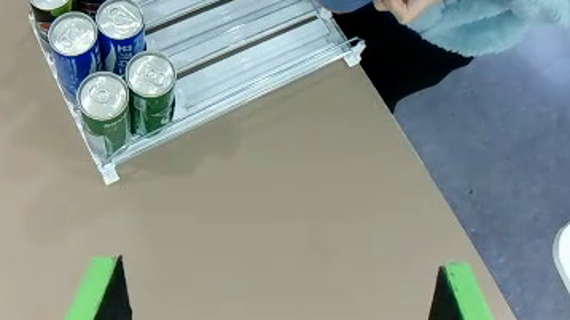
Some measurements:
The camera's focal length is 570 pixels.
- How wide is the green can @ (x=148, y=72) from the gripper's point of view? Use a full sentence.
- A grasp on the green can @ (x=148, y=72) requires a jaw opening of about 4.3 centimeters.
